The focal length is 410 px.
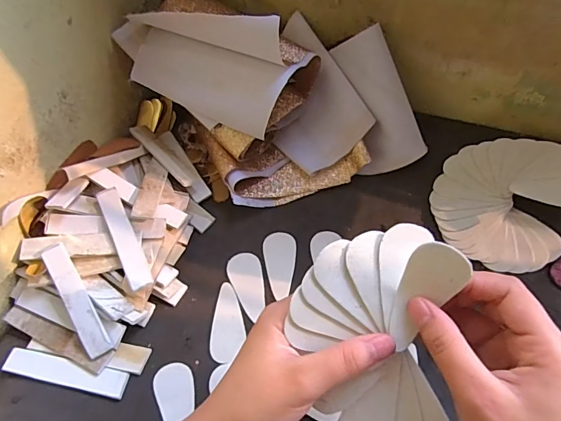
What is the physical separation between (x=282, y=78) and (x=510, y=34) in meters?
0.211

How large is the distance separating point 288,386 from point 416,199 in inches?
10.31

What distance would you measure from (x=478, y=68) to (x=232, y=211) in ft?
0.943

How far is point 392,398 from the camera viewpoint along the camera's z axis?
25.4 centimetres

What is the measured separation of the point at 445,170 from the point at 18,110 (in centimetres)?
40.2

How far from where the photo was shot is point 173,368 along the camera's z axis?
34.8 centimetres

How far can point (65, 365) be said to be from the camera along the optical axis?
1.140ft

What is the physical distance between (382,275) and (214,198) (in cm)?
23.9

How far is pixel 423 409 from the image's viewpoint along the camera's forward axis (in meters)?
0.250

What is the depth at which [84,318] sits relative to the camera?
0.350 m

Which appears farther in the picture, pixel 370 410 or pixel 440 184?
pixel 440 184

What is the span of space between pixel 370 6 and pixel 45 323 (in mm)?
423

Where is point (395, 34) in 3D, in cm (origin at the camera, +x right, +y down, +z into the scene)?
(11.5, -17.7, 41.6)

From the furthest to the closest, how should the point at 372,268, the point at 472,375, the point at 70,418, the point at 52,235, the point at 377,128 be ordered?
the point at 377,128, the point at 52,235, the point at 70,418, the point at 372,268, the point at 472,375

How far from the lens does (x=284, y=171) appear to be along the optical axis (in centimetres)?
44.3

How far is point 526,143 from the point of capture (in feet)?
1.347

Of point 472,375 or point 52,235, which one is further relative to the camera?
point 52,235

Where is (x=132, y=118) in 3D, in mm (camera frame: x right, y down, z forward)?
(-172, -107, 478)

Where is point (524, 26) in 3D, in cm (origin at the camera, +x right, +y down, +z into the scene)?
(21.6, -16.3, 36.9)

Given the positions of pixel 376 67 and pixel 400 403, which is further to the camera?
pixel 376 67

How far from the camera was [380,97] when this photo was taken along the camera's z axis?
416mm

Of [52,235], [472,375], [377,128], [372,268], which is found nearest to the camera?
[472,375]

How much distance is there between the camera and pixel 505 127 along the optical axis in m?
0.461
